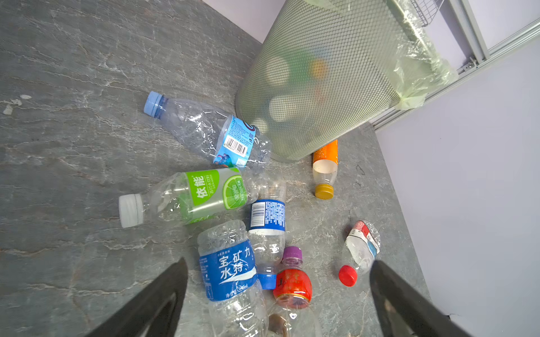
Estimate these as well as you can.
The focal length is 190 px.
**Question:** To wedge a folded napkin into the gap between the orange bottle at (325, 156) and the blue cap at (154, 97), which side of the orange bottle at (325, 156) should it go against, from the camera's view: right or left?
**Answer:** left

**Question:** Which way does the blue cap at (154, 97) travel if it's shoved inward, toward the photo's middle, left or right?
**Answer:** right

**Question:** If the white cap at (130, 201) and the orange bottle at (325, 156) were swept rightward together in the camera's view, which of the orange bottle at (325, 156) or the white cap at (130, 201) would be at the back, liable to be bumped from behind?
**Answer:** the white cap

